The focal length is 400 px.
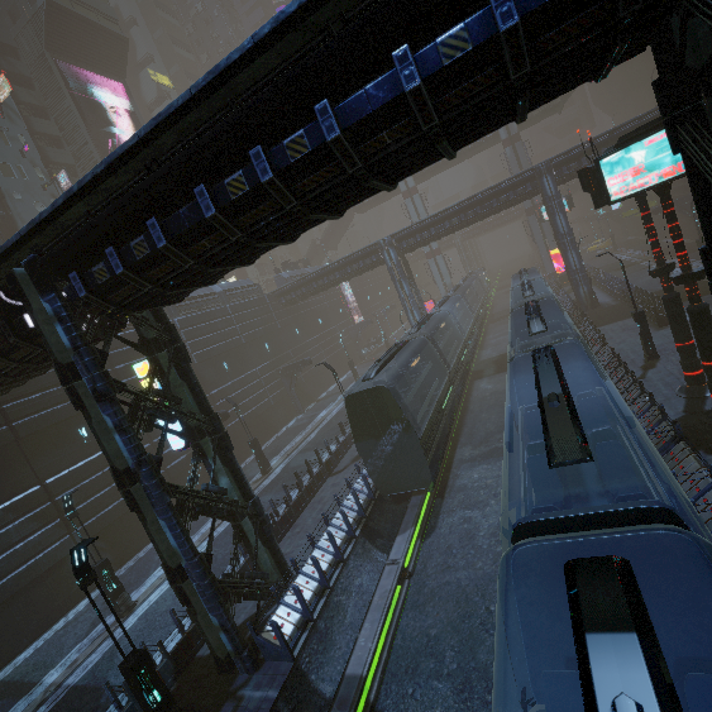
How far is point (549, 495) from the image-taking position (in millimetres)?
7490

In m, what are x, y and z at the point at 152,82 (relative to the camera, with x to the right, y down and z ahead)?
(-33.93, -45.62, 68.14)

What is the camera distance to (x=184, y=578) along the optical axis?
433 inches

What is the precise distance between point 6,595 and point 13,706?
4871mm

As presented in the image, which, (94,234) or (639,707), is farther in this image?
(94,234)

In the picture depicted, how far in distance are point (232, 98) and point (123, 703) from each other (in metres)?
16.2

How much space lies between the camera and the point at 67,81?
55166mm

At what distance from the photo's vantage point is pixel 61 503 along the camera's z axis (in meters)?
20.1

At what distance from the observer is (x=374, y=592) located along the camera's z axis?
1265 cm

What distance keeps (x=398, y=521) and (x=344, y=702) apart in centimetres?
758

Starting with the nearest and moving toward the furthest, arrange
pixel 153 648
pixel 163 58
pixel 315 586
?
pixel 315 586
pixel 153 648
pixel 163 58

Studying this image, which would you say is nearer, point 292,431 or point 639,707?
point 639,707

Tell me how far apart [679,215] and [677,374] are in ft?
124

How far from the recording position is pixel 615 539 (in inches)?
179

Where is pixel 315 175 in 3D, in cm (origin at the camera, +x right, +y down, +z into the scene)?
(-68, -305, 684)

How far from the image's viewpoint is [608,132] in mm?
29174

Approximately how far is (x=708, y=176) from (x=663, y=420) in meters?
9.47

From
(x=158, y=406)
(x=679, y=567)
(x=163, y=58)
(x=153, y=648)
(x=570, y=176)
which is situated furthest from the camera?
(x=163, y=58)

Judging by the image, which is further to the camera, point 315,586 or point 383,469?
point 383,469

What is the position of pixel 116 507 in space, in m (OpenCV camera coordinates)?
(-13.03, 8.28, 22.28)

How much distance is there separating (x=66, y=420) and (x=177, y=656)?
14789 mm

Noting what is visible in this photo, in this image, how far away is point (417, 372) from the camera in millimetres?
20033

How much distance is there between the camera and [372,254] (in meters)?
37.5
